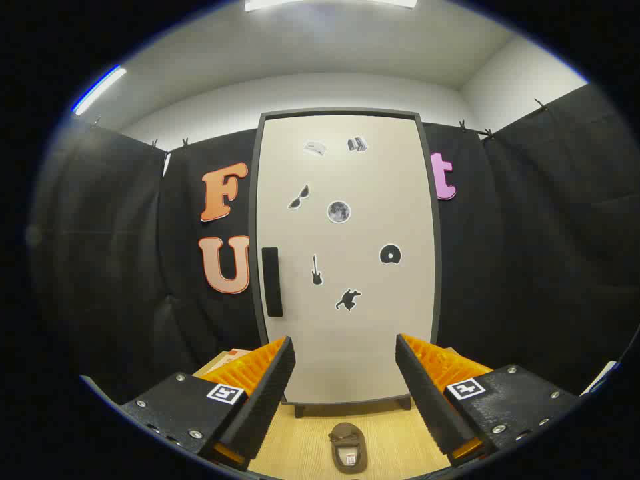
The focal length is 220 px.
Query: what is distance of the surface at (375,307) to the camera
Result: About 37.0 centimeters
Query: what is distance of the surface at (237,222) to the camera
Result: About 94.1 centimeters
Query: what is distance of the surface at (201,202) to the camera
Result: About 95.8 centimeters
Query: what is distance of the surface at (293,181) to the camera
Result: About 37.5 centimeters
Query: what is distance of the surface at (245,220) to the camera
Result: About 93.9 centimeters
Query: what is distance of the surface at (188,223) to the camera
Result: About 95.2 centimeters
